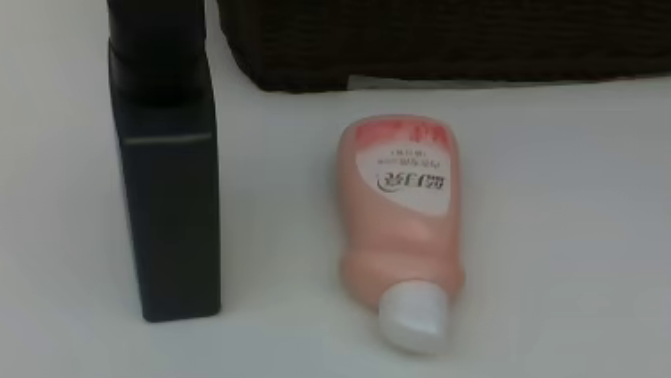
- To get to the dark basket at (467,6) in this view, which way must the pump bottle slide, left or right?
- right
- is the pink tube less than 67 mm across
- yes
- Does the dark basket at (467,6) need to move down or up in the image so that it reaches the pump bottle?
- down
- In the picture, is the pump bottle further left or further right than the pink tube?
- left
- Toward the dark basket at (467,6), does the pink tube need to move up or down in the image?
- up
